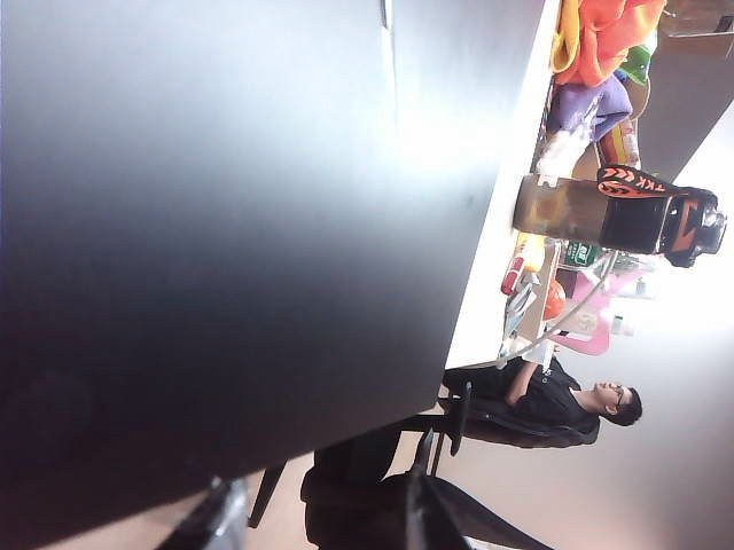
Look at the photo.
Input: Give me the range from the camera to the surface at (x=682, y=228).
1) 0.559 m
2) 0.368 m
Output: 1
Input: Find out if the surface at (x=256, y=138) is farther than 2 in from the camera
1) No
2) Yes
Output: 2
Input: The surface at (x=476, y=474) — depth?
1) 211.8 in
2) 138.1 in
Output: 2
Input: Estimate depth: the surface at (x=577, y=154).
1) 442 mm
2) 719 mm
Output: 2
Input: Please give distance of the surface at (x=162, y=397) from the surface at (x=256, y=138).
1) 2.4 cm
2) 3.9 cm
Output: 2
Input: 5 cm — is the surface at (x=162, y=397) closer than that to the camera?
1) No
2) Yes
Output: 1
